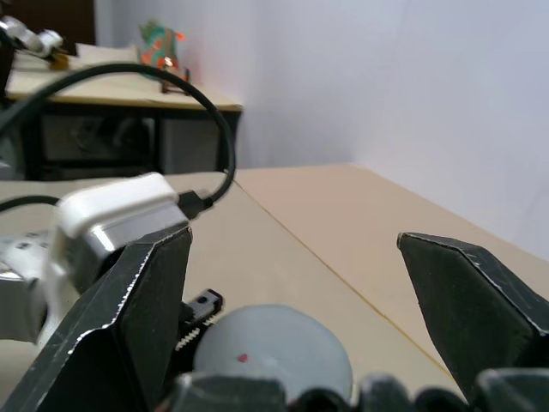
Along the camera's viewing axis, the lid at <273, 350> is 11 cm out.
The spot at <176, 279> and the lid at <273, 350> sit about 4 cm from each other.
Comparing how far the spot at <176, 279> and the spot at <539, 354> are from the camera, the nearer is the spot at <539, 354>.
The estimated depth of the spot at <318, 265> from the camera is 43 cm.
